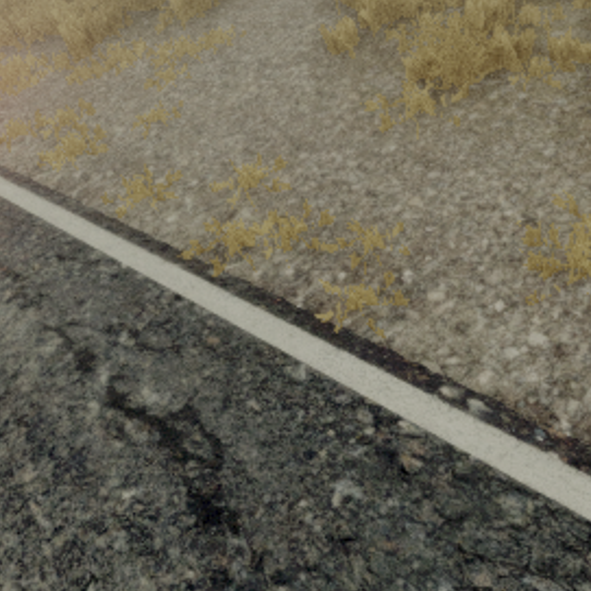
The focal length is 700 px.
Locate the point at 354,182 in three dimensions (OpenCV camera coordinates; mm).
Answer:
(371, -775, 4678)

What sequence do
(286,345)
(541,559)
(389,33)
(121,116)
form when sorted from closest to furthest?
1. (541,559)
2. (286,345)
3. (389,33)
4. (121,116)

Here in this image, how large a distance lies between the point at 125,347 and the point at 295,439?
1.23m

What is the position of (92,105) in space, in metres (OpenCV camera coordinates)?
(-2.03, -1.90, 6.60)

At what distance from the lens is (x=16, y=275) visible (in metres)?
4.72

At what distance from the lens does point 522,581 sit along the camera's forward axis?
8.78 ft

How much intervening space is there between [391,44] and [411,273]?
261 centimetres

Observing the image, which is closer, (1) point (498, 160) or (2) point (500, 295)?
(2) point (500, 295)

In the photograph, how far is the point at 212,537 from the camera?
304 cm

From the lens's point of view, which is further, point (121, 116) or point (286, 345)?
point (121, 116)

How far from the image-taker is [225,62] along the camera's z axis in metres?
6.38

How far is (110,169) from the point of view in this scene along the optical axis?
18.5 feet

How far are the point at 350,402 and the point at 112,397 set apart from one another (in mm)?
1278

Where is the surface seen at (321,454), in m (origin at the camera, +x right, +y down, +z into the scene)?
(0.10, 0.69, 3.20)

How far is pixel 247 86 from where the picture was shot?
235 inches

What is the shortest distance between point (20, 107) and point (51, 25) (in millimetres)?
1784

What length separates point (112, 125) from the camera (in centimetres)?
620

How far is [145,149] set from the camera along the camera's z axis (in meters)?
5.74

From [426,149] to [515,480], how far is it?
244 centimetres

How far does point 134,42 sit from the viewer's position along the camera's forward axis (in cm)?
710

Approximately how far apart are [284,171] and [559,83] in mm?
1889

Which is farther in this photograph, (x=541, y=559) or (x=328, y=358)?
(x=328, y=358)

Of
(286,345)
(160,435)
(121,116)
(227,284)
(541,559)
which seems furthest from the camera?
(121,116)
